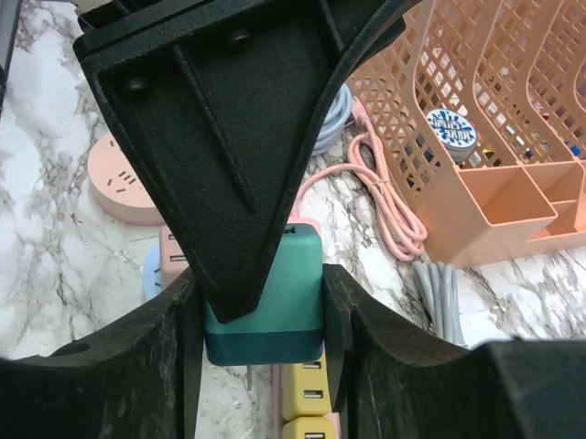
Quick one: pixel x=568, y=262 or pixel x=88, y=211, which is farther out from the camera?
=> pixel x=568, y=262
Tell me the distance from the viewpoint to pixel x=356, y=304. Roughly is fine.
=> 4in
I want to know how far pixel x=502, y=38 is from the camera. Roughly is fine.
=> 19in
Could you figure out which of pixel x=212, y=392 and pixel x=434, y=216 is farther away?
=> pixel x=434, y=216
